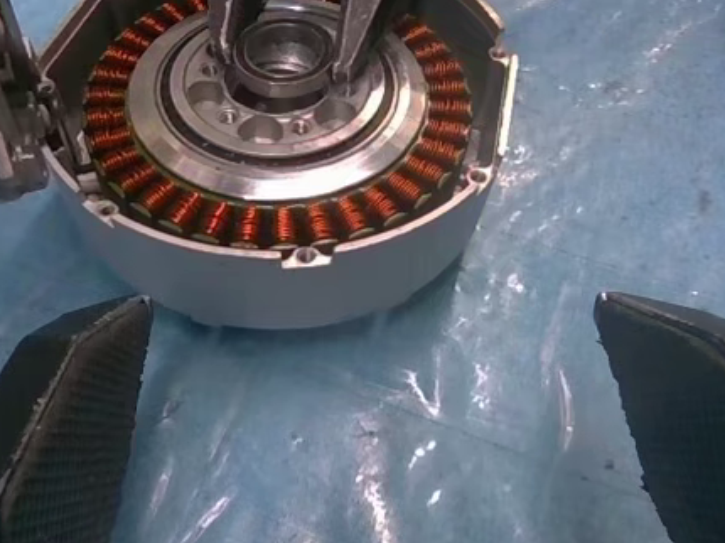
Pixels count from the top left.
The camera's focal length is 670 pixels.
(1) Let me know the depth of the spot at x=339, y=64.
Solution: 12.5 cm
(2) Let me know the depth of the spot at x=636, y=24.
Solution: 19.4 cm
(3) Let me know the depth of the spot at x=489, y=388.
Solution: 12.8 cm
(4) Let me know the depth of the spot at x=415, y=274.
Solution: 11.9 cm
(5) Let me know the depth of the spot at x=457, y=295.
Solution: 13.8 cm
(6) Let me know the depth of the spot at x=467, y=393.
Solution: 12.7 cm
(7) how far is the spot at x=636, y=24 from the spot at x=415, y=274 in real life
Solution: 12.4 cm
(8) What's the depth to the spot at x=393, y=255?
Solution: 11.0 cm
